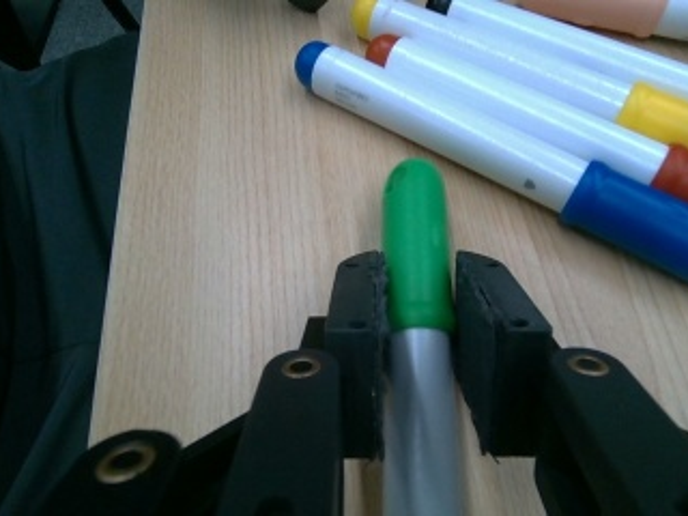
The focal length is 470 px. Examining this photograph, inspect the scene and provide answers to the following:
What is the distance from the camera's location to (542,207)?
4.93 inches

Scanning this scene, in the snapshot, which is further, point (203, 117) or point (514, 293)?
point (203, 117)

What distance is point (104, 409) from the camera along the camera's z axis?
10.9 centimetres

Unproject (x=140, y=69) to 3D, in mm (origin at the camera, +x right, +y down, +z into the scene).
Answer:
(-67, -63, 160)

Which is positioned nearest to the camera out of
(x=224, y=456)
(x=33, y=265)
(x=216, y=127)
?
(x=224, y=456)

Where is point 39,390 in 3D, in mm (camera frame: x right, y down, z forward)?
(-117, 51, 189)

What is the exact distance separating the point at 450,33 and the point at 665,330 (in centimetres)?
10.2

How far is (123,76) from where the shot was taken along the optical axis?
0.258 m

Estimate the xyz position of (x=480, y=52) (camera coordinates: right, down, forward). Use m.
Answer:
(0.041, -0.061, 0.136)

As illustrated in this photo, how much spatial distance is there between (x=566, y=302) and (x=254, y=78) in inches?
4.63

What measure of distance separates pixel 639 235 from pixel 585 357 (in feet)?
0.194

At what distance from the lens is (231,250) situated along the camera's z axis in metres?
0.125

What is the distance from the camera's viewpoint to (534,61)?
0.434ft

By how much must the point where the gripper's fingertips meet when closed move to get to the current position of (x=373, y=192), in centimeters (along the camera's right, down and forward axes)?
(-0.9, -2.5, 2.0)

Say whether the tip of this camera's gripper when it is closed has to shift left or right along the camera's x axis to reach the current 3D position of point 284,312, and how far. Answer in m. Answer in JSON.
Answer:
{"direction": "left", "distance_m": 0.032}

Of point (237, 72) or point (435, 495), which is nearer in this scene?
point (435, 495)

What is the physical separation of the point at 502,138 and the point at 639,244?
0.043 metres

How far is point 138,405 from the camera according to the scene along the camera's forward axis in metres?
0.109

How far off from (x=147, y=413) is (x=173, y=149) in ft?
0.250

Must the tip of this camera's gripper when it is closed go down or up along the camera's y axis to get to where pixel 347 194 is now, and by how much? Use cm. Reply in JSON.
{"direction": "up", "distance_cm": 2.4}

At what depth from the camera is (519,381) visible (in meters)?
0.069

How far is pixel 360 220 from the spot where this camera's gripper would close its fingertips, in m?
0.026

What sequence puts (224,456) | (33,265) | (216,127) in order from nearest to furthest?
1. (224,456)
2. (216,127)
3. (33,265)

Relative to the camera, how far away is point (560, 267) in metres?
0.116

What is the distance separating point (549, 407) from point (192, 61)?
0.153 m

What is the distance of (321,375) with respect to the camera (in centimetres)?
6.5

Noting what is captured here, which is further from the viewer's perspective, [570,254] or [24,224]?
[24,224]
